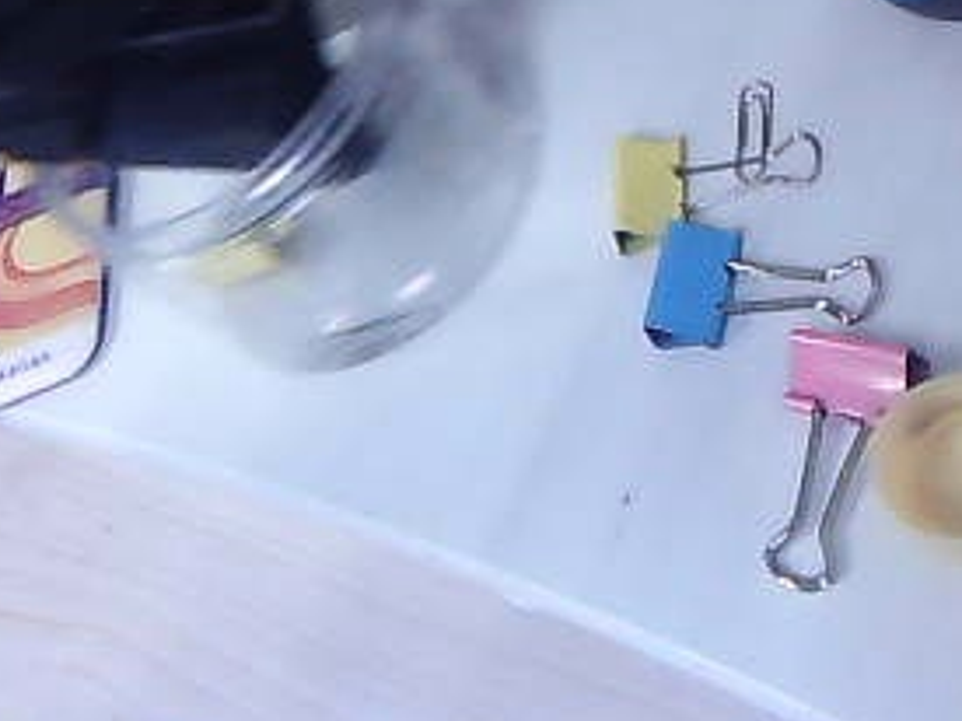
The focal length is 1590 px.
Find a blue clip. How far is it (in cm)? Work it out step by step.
Location: (690, 302)
Edges: (656, 280), (854, 322)
Span in the image = sqrt((854 - 656)^2 + (322 - 280)^2) = 202 px
Actual span ≈ 4.3 cm
Depth = focal length * actual span / span in the image = 1590 * 4.3 / 202 = 33.8 cm
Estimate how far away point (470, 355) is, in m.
0.36
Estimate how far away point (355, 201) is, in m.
0.36
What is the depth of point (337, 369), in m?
0.38
